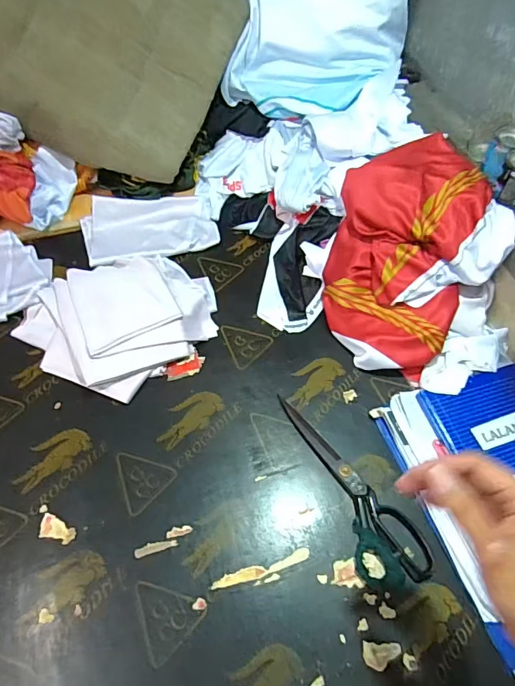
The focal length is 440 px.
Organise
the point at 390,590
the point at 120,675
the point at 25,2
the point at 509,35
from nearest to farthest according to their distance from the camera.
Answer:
the point at 120,675 < the point at 390,590 < the point at 509,35 < the point at 25,2

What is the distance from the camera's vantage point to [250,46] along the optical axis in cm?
82.0

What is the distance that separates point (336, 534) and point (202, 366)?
0.32 m

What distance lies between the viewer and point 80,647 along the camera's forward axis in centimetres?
49.2

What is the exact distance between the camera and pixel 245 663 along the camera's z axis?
1.620ft

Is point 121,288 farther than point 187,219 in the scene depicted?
No

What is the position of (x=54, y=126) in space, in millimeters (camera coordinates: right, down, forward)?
(-352, -376, 762)

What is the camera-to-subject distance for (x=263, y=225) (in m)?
0.84

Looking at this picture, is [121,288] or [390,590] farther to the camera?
[121,288]

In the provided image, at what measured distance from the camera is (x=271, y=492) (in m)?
0.59

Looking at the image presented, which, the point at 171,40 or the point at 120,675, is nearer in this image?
the point at 120,675

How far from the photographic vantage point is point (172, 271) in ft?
2.62

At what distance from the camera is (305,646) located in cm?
50.3

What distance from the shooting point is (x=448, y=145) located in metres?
0.71

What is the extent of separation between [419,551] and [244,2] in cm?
93.8

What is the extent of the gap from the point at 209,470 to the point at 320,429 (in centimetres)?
17.0

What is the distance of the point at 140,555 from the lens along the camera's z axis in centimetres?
55.2

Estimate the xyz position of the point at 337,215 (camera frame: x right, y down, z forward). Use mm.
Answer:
(143, -227, 785)

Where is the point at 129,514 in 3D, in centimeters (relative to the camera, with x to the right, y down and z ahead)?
(-16.9, 22.7, 58.1)

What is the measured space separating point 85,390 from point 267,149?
56.5 centimetres

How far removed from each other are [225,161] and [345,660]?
2.761 feet

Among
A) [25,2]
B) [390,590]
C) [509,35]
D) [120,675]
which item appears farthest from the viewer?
[25,2]

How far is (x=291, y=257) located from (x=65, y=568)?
0.59 meters
